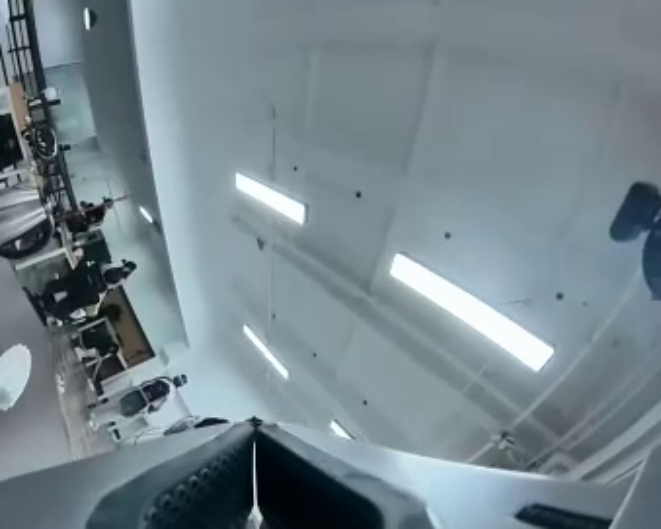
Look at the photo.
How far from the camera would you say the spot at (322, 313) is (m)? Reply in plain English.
The camera is 3.93 m from the spot at (322, 313).

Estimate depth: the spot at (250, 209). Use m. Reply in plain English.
4.23 m from the camera.

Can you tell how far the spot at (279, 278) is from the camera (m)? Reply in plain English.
Estimated at 4.36 m.

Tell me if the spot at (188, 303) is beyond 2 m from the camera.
yes

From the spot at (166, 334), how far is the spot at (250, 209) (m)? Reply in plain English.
~3.06 m

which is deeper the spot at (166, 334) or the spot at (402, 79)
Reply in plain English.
The more distant is the spot at (166, 334).

